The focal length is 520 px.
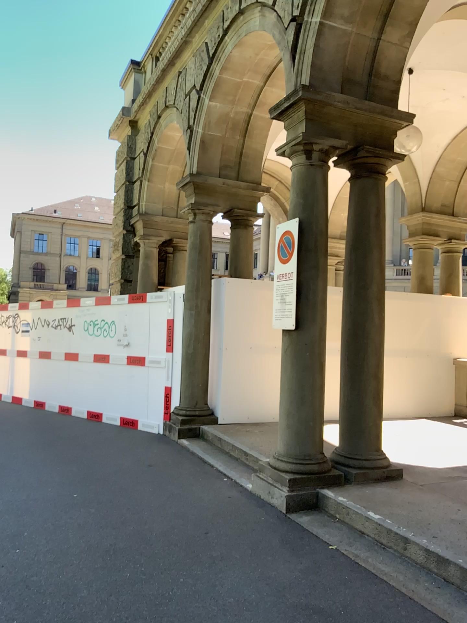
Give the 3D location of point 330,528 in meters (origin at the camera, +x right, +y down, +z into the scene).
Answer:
(0.75, 1.69, 4.03)

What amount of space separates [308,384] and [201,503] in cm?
141

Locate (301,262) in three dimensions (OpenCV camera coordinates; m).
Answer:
(0.62, -0.43, 4.77)

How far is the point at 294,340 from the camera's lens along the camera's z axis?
4.77m

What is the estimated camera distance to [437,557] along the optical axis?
3312 millimetres

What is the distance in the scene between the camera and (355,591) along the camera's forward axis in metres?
3.10

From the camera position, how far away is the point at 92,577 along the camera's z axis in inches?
127

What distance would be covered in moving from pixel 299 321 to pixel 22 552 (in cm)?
283

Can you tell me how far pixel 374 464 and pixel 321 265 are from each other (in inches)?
76.7

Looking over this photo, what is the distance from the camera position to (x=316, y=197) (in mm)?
4758

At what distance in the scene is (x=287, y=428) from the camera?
4.81 meters

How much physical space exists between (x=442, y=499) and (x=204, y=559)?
209 centimetres

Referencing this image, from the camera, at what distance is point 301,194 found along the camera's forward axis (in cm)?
489

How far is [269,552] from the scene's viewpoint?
3607 mm

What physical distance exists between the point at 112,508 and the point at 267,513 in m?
1.32

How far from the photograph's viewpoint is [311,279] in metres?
4.73

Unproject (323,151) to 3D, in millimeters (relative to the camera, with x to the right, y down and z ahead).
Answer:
(827, -1475, 4836)
